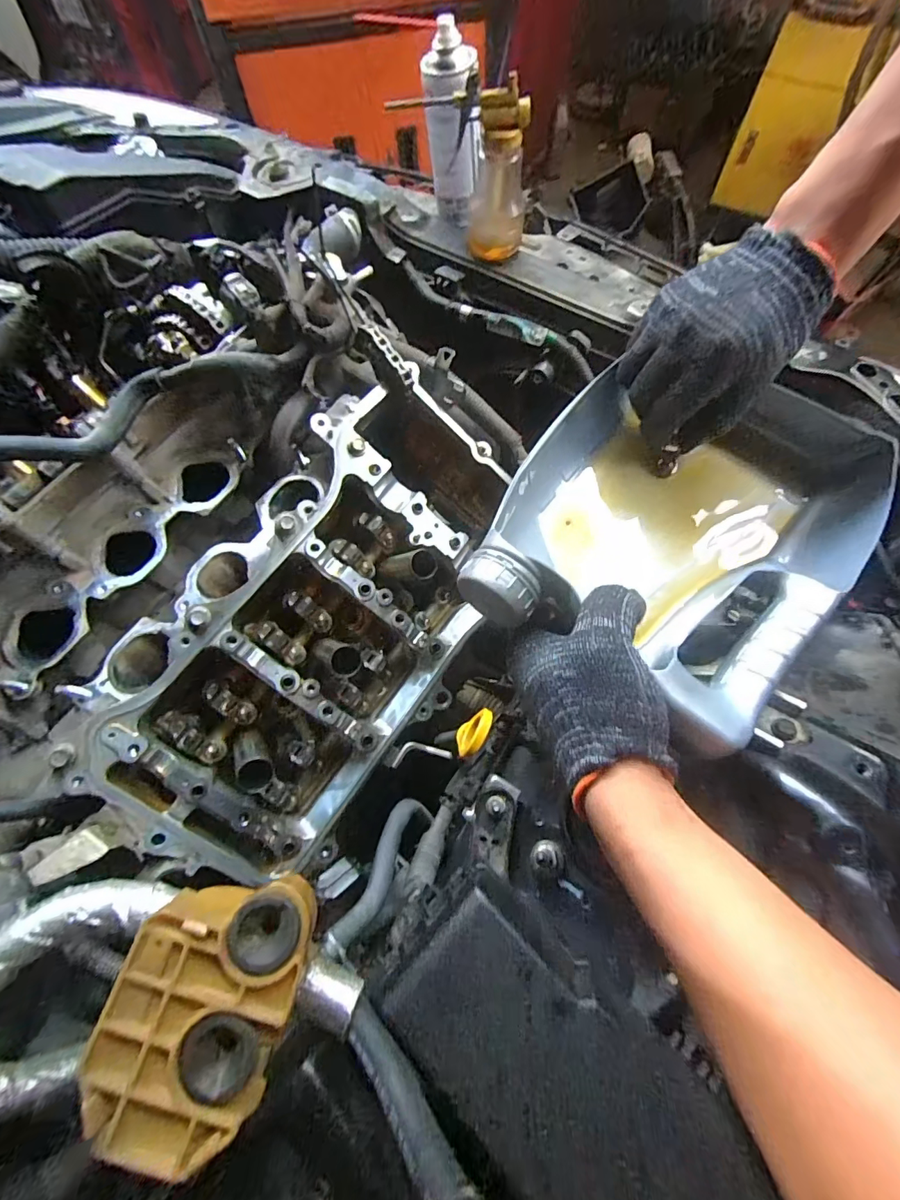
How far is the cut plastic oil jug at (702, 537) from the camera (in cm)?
33.3
